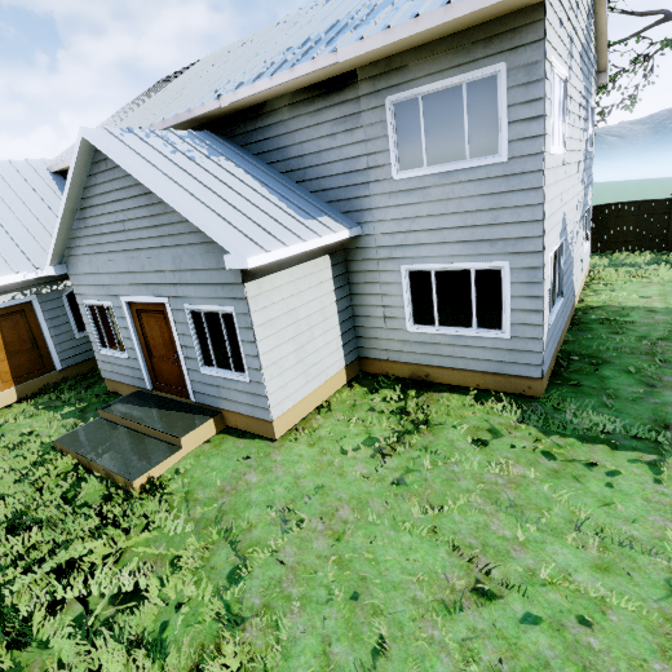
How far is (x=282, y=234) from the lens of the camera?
22.4 ft

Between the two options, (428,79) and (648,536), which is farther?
(428,79)

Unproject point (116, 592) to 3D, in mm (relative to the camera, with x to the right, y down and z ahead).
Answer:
(-2735, 3185, 5153)

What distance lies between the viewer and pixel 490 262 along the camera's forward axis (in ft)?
23.8

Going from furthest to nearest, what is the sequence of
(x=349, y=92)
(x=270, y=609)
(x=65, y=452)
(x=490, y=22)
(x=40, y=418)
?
(x=40, y=418), (x=65, y=452), (x=349, y=92), (x=490, y=22), (x=270, y=609)

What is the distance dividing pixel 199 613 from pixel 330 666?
64.2 inches

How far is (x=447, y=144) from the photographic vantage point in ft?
23.0

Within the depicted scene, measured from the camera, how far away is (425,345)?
8541mm

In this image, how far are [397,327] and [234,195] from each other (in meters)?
4.15

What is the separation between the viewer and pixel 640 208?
55.0ft

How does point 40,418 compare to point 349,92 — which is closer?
point 349,92

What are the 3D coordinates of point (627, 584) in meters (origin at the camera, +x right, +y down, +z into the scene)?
(2.86, 2.44, 4.28)

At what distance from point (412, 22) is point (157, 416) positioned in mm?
8195

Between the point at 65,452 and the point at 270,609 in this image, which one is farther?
the point at 65,452

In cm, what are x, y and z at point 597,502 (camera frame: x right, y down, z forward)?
(322, 204, 530)

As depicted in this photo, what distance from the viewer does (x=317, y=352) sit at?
8264 millimetres

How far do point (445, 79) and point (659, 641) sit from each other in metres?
7.43

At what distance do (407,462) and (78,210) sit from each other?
8343mm

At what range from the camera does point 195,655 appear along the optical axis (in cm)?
415

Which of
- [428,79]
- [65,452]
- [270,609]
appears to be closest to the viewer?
[270,609]

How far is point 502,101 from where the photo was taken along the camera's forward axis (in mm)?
6333

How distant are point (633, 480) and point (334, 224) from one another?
6079mm

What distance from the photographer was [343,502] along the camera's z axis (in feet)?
19.2
